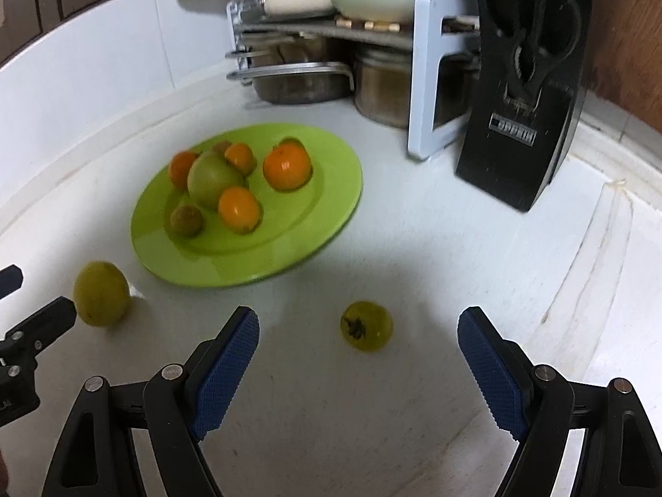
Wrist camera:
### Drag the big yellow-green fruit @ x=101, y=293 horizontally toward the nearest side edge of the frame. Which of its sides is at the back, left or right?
Right.

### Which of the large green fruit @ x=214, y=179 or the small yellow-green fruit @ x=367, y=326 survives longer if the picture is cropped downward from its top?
The small yellow-green fruit.

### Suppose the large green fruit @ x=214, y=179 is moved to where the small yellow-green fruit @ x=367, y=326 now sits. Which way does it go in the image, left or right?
Right.

